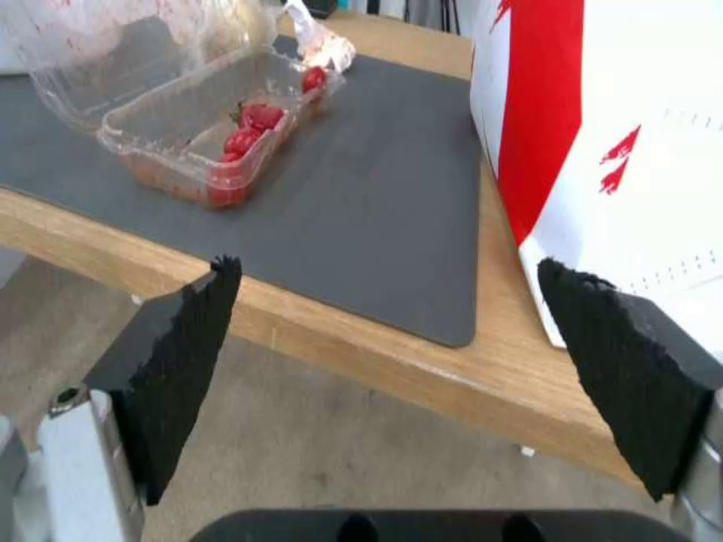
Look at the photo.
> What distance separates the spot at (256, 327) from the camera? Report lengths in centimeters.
about 20.8 cm
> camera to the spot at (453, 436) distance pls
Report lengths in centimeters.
about 102.1 cm
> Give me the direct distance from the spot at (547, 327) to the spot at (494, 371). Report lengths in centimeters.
about 4.0 cm
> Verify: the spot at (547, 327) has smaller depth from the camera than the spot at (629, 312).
no
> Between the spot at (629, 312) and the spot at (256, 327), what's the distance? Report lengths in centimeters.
about 17.3 cm
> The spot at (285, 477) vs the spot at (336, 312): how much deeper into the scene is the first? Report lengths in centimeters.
about 67.8 cm
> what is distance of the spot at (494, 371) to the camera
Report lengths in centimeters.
about 19.5 cm
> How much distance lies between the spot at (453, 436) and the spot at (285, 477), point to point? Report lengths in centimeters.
about 46.4 cm
